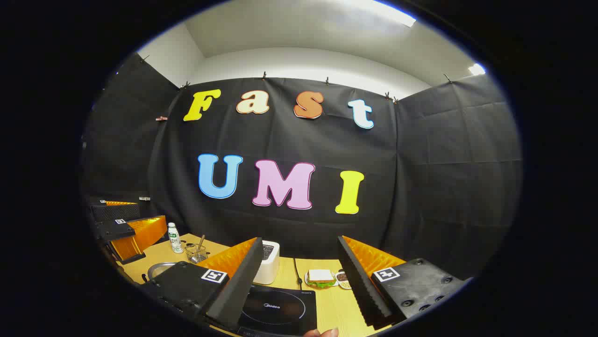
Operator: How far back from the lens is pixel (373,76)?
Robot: The depth is 115.9 centimeters.
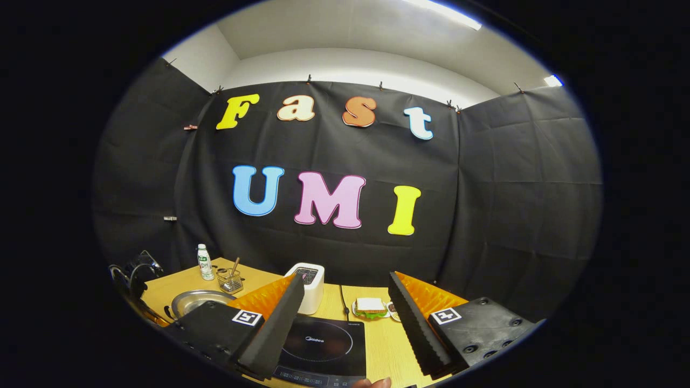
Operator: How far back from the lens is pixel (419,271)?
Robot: The depth is 94.9 centimeters.
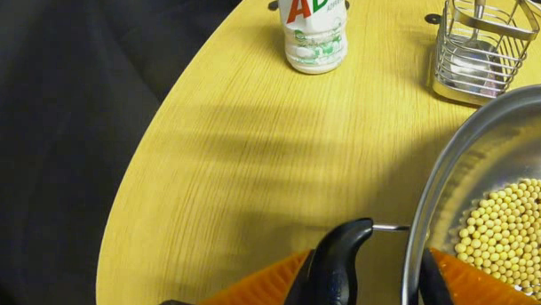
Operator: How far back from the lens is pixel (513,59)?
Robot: The depth is 15.3 centimeters.
